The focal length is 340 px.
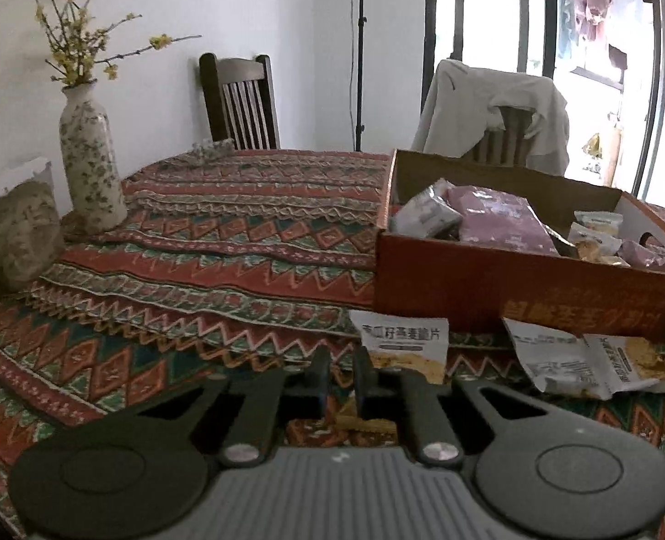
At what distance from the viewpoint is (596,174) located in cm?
290.6

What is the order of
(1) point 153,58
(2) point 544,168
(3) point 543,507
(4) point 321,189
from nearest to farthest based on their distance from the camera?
(3) point 543,507 → (4) point 321,189 → (1) point 153,58 → (2) point 544,168

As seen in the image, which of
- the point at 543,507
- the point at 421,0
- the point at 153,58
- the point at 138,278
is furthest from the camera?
the point at 421,0

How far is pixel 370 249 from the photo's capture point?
32.1 cm

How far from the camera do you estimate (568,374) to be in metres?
0.17

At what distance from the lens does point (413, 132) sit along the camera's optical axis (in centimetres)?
174.4

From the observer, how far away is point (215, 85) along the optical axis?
694 mm

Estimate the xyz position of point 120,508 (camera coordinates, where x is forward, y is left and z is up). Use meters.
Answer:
(0.037, 0.035, -0.039)

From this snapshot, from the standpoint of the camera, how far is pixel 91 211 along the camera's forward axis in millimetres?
343

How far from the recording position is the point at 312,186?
0.47 m

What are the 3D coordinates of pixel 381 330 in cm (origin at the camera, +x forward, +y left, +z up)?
(20.8, -3.0, -3.8)

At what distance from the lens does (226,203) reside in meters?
0.42

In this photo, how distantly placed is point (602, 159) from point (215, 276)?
4227 millimetres

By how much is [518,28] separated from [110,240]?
7.204ft

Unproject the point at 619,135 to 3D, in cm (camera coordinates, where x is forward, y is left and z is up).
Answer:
(258.3, -320.9, 151.4)

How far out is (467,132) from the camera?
1.03m

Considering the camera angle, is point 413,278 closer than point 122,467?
No

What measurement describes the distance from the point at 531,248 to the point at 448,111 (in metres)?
1.01

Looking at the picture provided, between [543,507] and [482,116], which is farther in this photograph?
[482,116]

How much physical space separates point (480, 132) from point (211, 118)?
2.782 ft

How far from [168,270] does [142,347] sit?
0.10 m

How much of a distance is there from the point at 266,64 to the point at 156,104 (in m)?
0.54

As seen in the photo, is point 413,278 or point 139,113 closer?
point 413,278
